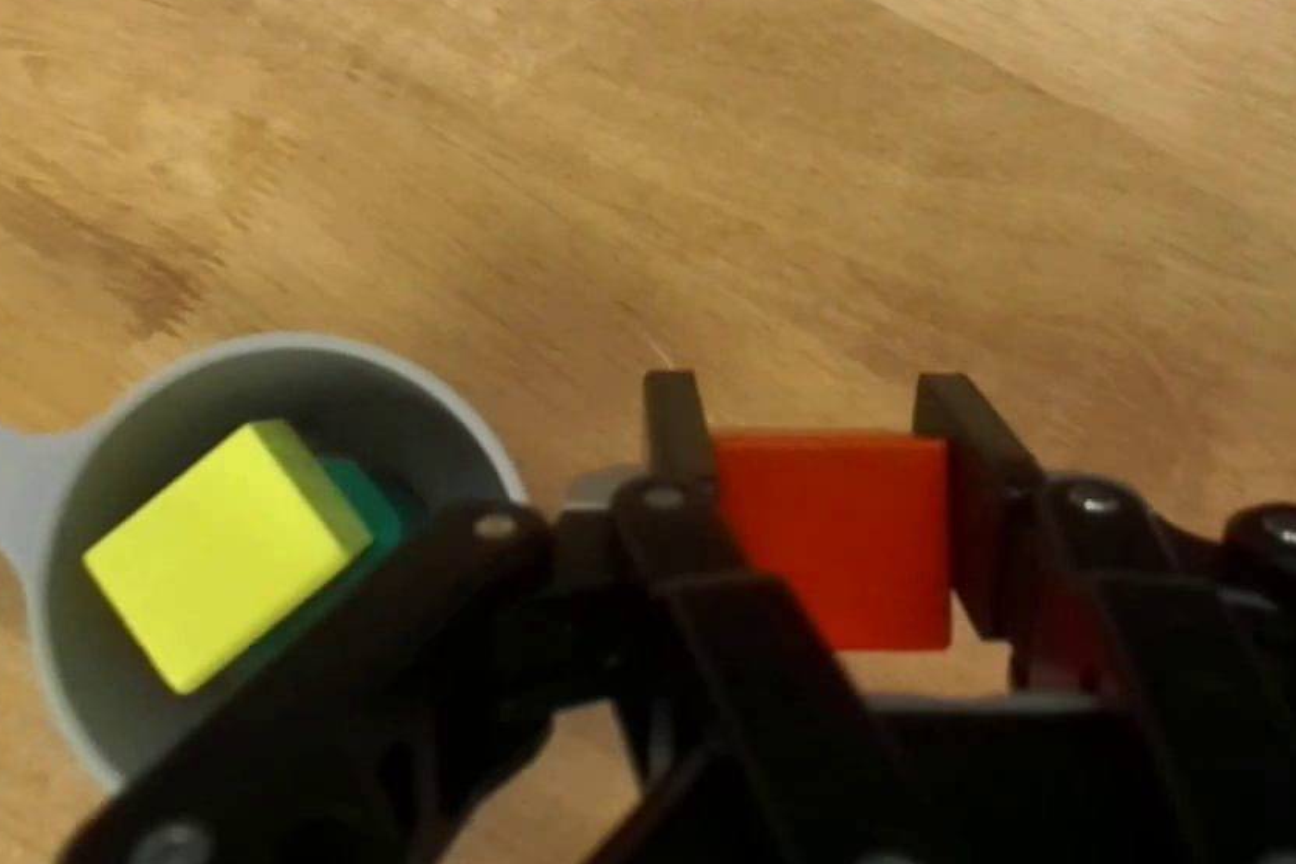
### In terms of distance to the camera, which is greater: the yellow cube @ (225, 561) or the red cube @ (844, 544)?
the yellow cube

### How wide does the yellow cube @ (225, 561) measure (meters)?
0.029 m

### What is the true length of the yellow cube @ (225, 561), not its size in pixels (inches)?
1.6 in

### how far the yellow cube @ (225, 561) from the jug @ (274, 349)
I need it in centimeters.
3.6 cm

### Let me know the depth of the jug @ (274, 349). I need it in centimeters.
19.7 cm

